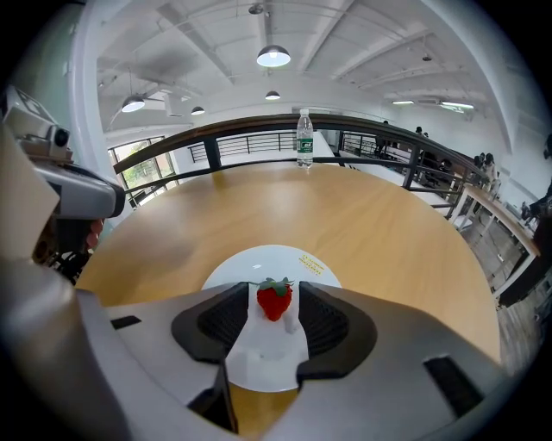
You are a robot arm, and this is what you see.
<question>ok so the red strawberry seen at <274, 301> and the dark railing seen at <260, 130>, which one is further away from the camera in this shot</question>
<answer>dark railing</answer>
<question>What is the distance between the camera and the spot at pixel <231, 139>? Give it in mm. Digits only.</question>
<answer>4717</answer>
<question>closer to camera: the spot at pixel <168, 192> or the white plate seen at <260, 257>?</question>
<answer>white plate seen at <260, 257></answer>
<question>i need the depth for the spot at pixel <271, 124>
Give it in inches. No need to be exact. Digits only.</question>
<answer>22</answer>
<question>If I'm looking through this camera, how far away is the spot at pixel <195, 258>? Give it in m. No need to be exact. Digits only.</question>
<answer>0.18</answer>
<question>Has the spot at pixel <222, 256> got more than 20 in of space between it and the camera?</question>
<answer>No</answer>
